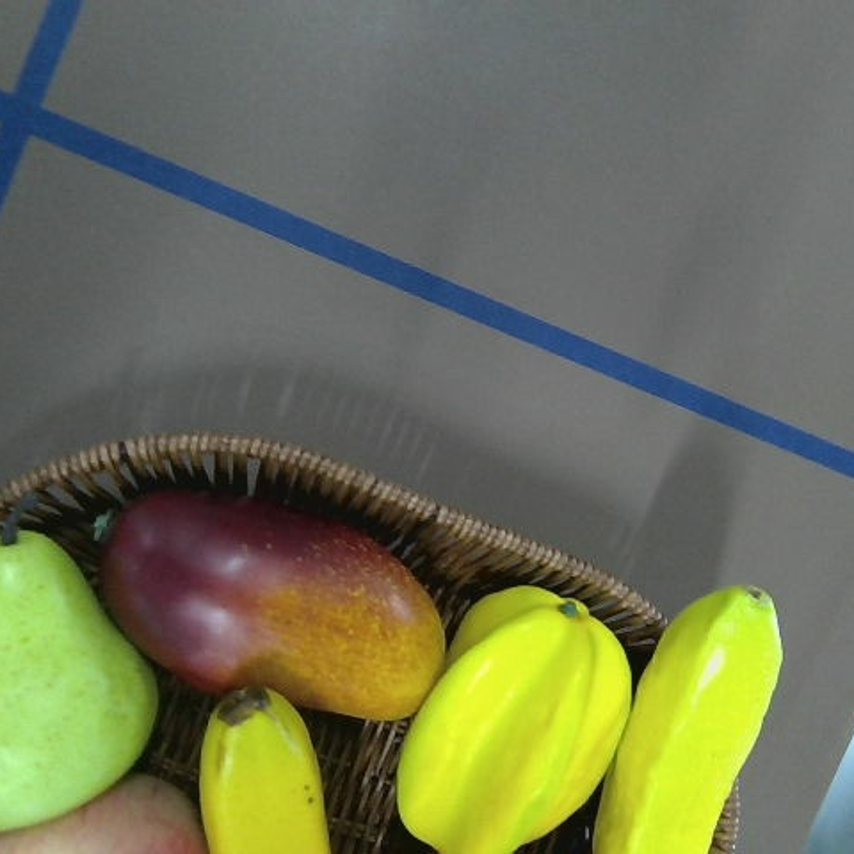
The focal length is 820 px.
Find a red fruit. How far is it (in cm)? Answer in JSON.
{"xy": [237, 591], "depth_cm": 24.7}
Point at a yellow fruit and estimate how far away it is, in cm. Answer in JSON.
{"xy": [511, 739], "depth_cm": 25.3}
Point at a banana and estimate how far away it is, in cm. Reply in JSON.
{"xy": [262, 787], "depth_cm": 23.2}
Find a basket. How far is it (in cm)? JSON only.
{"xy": [459, 555], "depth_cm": 28.1}
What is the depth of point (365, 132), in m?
0.305
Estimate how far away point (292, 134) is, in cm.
30.2
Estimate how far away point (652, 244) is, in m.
0.327
